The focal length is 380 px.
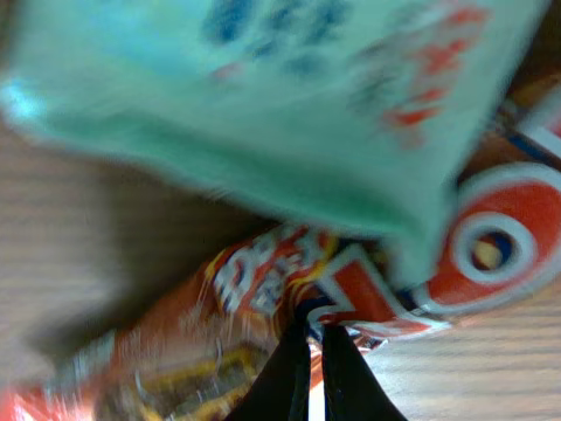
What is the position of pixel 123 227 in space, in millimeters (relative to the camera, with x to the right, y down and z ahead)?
(-36, 4, 90)

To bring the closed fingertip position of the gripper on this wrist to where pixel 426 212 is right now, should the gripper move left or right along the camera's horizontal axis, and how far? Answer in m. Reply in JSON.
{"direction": "right", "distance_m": 0.019}

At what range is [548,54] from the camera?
0.074 m

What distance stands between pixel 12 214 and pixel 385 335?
8.8 centimetres

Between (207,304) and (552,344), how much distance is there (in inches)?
3.81

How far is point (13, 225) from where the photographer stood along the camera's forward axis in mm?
90

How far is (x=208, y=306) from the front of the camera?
0.090 metres

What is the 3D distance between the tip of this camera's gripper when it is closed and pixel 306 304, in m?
0.017

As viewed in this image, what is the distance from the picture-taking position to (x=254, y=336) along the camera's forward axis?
0.291ft

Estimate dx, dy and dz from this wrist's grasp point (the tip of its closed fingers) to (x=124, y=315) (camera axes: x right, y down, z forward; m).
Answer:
(-0.046, -0.008, 0.003)

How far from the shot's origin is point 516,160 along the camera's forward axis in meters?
0.066

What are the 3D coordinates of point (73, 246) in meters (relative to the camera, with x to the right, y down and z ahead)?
(-0.048, 0.008, 0.092)

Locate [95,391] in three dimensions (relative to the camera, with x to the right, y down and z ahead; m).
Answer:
(-0.048, 0.047, 0.101)

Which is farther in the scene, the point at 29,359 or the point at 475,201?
the point at 29,359

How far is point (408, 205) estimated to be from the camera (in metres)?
0.066

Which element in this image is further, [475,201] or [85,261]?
[85,261]

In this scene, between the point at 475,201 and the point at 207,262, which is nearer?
the point at 475,201

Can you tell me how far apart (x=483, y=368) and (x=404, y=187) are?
0.073m

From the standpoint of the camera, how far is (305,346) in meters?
0.080

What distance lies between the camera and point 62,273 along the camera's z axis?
0.308 ft

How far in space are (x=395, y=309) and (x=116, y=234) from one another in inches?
2.57

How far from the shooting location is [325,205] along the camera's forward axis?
66 millimetres

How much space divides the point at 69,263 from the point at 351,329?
67 millimetres
